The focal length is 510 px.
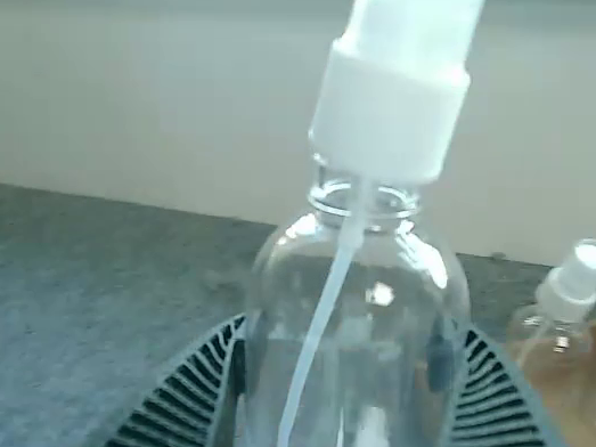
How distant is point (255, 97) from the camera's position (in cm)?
49.0

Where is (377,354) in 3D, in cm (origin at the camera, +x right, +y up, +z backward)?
(1.3, -2.1, -8.4)

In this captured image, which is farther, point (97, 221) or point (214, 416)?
point (97, 221)

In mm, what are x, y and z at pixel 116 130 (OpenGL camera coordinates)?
(-196, 101, -568)

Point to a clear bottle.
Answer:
(366, 293)

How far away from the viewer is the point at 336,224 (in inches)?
3.35

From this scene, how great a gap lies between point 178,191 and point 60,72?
0.17 meters

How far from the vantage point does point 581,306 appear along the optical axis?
9.17 inches

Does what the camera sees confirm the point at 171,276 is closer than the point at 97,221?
Yes

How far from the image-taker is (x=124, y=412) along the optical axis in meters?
0.09

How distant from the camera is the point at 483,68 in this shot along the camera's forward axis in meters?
0.41

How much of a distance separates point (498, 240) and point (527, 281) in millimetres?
46

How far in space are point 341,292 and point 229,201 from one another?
0.48 metres

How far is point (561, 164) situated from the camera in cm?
42.1

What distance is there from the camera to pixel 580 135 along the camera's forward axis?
405 mm

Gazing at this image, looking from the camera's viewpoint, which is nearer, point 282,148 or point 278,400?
point 278,400

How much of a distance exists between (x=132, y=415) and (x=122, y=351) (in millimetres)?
329

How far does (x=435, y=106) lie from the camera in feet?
0.24
